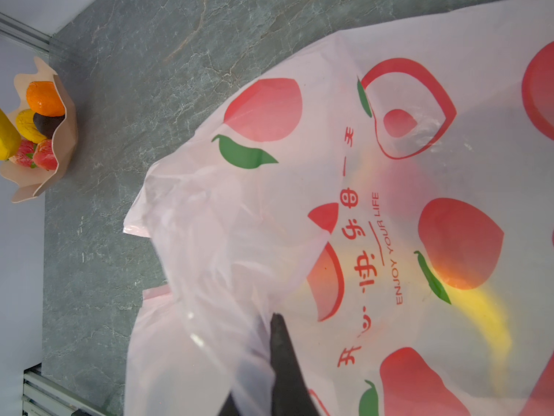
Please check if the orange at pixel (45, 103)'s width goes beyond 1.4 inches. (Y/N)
Y.

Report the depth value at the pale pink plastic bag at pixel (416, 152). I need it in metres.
Depth: 0.193 metres.

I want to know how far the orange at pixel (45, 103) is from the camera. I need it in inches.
16.9 inches from the camera.

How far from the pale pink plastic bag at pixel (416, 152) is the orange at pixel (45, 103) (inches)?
About 22.3 inches apart.

